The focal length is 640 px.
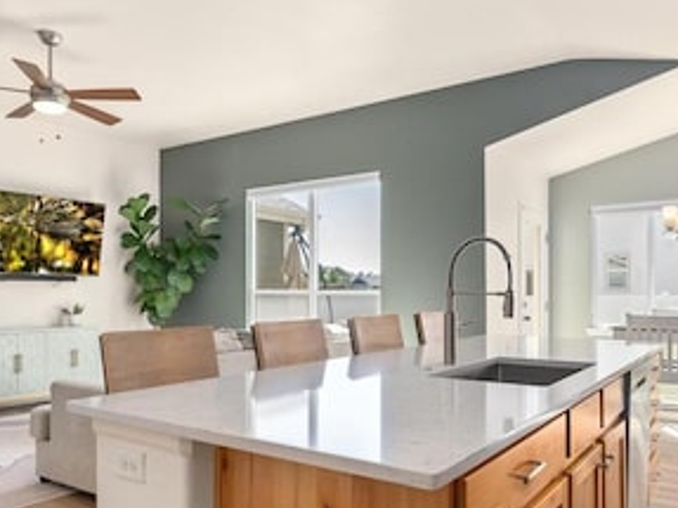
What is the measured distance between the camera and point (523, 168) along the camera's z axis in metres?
6.04

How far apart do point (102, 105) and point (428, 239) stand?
10.7ft

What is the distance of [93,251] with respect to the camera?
6749mm

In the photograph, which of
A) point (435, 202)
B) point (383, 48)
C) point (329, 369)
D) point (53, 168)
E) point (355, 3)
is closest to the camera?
point (329, 369)

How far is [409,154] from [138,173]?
3381 mm

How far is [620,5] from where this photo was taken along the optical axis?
141 inches

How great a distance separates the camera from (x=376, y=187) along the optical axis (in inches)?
242

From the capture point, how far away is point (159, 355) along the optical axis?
2.00m

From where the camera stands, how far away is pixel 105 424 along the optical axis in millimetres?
1477

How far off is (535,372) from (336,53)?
3063mm

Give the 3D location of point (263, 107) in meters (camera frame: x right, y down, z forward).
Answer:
(-0.71, -1.33, 6.16)

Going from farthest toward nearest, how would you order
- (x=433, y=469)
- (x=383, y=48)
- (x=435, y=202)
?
(x=435, y=202), (x=383, y=48), (x=433, y=469)

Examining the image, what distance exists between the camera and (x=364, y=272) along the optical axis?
6.19 metres

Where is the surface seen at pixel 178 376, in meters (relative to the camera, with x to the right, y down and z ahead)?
(-0.52, 0.40, 2.03)

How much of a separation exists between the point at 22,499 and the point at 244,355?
1.40m

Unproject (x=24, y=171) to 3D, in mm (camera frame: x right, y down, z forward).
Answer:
(-3108, -783, 6430)

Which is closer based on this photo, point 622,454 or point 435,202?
point 622,454

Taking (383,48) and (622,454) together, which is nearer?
(622,454)

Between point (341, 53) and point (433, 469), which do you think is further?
point (341, 53)

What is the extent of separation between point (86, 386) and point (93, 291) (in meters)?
3.92

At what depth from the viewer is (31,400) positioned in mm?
6081

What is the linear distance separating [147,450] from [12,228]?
17.8 feet

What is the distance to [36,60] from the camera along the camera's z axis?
486 centimetres
